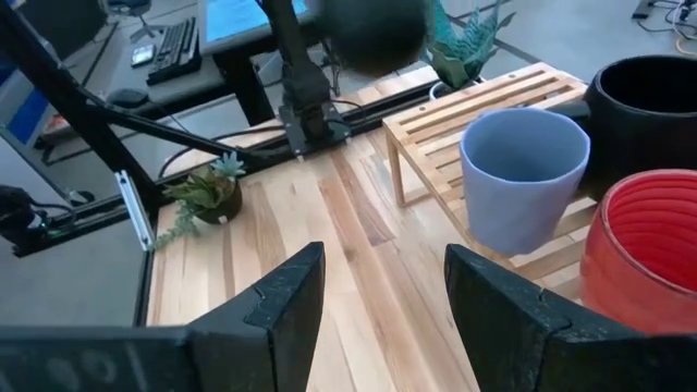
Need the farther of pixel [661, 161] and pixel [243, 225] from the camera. Pixel [243, 225]
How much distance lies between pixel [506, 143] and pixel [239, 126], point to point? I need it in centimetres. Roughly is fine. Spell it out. Ninety-three centimetres
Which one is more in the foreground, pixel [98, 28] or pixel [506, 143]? Pixel [506, 143]
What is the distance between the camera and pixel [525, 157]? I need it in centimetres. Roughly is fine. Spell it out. Thirty-one centimetres
